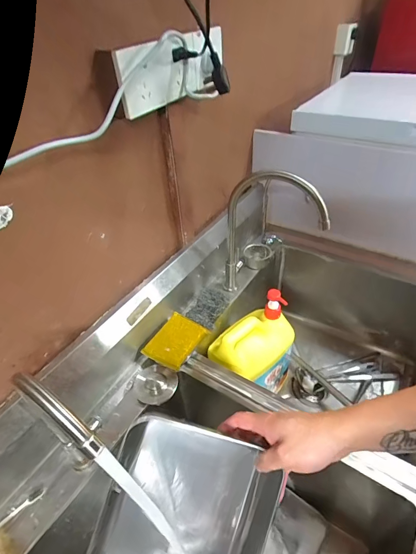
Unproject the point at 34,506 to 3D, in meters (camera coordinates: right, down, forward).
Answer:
(-0.267, 0.353, 0.515)

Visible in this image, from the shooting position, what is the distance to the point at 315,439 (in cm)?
36.7

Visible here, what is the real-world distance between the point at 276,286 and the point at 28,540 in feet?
2.782

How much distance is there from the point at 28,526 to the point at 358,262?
0.880 meters

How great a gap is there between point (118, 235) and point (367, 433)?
501mm

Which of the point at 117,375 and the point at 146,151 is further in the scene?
the point at 117,375

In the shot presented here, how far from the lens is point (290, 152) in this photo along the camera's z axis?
907mm

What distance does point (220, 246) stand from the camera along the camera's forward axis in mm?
829

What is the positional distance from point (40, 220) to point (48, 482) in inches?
16.45

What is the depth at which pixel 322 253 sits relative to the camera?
0.932 meters

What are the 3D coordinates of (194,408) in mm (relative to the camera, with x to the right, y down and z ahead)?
(-28, 278, 709)

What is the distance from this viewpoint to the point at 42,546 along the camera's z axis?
1.680 ft

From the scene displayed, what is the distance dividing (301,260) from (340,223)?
156 millimetres

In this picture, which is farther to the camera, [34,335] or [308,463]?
[34,335]

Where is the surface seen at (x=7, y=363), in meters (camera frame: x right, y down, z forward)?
(-0.310, 0.134, 0.517)

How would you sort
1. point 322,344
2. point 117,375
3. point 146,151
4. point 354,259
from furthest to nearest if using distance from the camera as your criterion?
1. point 322,344
2. point 354,259
3. point 117,375
4. point 146,151

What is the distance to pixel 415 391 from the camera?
0.371m

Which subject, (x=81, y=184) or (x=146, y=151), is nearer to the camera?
(x=81, y=184)

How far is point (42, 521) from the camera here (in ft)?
1.657

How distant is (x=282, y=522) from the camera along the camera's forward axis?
27.11 inches

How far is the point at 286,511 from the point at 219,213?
0.694m

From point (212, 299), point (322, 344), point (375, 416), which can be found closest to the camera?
point (375, 416)

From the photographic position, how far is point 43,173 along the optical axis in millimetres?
473
